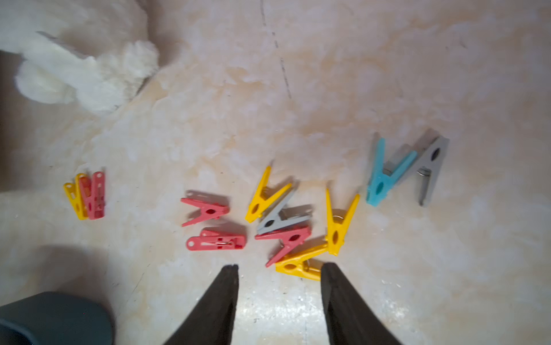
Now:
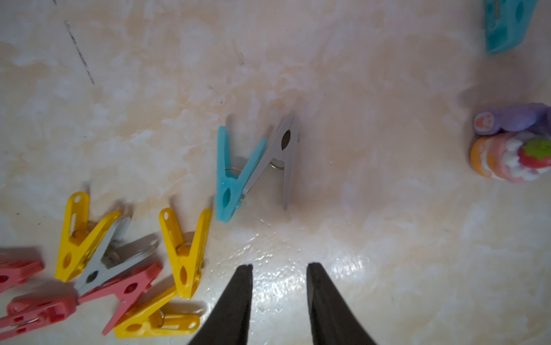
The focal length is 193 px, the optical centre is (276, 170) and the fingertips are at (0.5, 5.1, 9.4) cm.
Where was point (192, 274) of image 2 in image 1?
[342, 238]
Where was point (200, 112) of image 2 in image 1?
[362, 126]
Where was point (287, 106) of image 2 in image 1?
[434, 131]
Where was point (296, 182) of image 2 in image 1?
[433, 188]
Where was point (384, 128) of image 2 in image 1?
[519, 159]
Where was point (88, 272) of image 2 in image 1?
[267, 220]
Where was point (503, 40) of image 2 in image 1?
out of view
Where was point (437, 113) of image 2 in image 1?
out of view
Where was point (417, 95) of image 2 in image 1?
out of view
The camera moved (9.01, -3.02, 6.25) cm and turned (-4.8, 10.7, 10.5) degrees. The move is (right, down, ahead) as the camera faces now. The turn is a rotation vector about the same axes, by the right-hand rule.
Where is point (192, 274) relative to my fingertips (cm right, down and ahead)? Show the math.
In image 1: (342, 238)
Lens distortion: small
With the camera's turn undone = (342, 238) rotated by (4.8, -10.7, -10.5) degrees = (312, 209)
Disparity in x = 312 - 192 = 120 px
Pixels from centre = 312 - 276 = 36 px
Depth = (focal length · move right - pixels from centre · move ahead) / disparity = (193 · 9.01 - 36 · 6.25) / 120 = (1738.93 - 225) / 120 = 1513.93 / 120 = 12.6 cm
Right of the camera ≈ -5.5 cm
Down from the camera ≈ 6.3 cm
Offset = (right, down, depth) - fingertips = (-5.5, 6.3, 12.6) - (0.5, 5.1, 9.4) = (-6.0, 1.2, 3.2) cm
If I closed now, would that point be between the fingertips? no
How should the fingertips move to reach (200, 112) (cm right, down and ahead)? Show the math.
In image 1: (362, 126)
Lens distortion: small
With the camera's turn undone = (362, 126) rotated by (4.8, -10.7, -10.5) degrees = (313, 100)
Disparity in x = 313 - 200 = 113 px
Pixels from centre = 313 - 276 = 37 px
Depth = (focal length · move right - pixels from centre · move ahead) / disparity = (193 · 9.01 - 37 · 6.25) / 113 = (1738.93 - 231.25) / 113 = 1507.68 / 113 = 13.3 cm
Right of the camera ≈ -5.3 cm
Down from the camera ≈ -3.7 cm
Offset = (right, down, depth) - fingertips = (-5.3, -3.7, 13.3) - (0.5, 5.1, 9.4) = (-5.8, -8.8, 3.9) cm
If I closed now, would that point be between the fingertips? no
